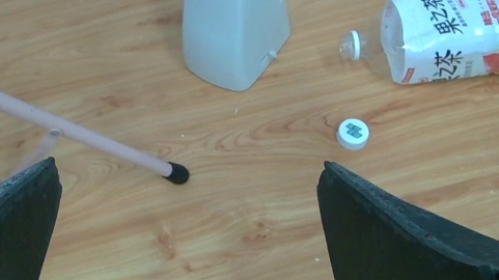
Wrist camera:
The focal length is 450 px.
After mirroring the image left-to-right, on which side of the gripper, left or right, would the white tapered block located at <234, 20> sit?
Left
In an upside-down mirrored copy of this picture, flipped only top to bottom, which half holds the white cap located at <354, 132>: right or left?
Right
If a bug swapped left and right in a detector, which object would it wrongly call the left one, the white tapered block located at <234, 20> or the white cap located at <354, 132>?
The white cap
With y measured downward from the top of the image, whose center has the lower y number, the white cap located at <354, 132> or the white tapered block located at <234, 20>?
The white tapered block
